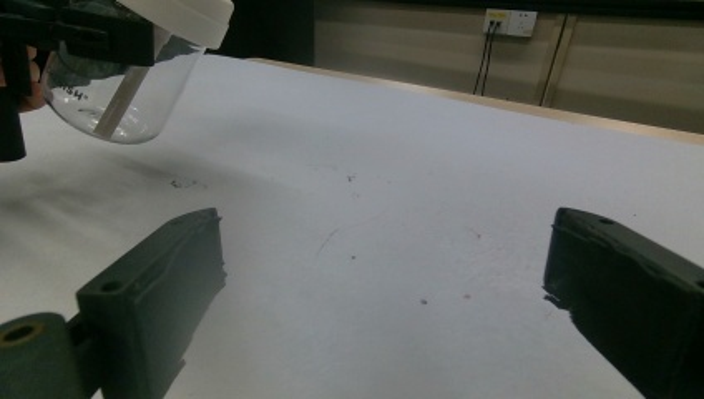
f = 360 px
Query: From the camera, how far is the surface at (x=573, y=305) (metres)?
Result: approximately 0.076 m
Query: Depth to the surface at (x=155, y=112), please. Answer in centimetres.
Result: approximately 22.7 cm
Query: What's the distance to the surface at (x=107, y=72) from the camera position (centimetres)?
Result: approximately 19.9 cm
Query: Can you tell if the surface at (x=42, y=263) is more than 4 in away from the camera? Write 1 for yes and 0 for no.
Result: 1
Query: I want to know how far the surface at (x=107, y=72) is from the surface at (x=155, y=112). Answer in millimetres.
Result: approximately 34 mm
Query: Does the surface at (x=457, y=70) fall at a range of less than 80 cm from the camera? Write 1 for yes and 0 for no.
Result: 0
